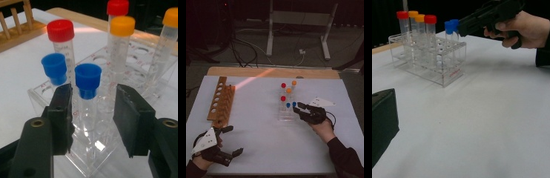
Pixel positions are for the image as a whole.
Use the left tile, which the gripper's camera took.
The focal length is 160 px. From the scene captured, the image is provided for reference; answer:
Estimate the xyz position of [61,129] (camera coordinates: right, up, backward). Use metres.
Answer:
(-0.013, -0.018, -0.073)

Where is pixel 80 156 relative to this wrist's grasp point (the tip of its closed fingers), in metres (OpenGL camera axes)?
(-0.008, -0.052, -0.026)

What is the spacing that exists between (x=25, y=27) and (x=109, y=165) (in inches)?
14.34

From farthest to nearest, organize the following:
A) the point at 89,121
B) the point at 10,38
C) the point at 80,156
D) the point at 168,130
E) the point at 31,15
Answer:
the point at 31,15 → the point at 10,38 → the point at 80,156 → the point at 89,121 → the point at 168,130

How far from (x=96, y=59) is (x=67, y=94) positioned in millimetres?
117

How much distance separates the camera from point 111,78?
0.166 meters

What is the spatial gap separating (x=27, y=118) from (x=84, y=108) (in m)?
0.146

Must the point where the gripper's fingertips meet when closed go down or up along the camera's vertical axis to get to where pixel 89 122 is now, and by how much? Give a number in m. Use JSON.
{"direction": "down", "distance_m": 0.018}

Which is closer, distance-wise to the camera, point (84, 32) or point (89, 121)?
point (89, 121)

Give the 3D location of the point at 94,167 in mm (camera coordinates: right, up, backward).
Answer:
(5, -76, -156)

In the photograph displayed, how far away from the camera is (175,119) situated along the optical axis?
8.40 inches

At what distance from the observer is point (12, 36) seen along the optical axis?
1.170 feet

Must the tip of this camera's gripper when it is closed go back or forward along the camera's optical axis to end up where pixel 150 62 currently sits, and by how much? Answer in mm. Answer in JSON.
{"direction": "forward", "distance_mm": 73}

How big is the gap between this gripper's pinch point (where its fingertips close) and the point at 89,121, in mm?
18

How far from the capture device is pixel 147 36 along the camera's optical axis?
0.417 metres

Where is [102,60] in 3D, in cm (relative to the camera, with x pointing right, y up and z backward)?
(1.6, 3.4, -19.4)

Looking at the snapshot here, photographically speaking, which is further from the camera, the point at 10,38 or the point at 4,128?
the point at 10,38

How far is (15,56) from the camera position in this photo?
0.327m

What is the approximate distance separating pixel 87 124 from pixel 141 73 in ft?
0.283

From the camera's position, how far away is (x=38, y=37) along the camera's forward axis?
1.266 feet

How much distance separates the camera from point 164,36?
166mm

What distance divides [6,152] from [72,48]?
0.315 feet

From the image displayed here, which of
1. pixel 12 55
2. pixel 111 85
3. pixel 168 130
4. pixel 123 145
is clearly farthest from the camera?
pixel 12 55

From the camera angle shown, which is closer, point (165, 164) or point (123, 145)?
point (165, 164)

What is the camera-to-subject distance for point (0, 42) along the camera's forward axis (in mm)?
338

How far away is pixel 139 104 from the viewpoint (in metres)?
0.076

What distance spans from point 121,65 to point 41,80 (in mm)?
154
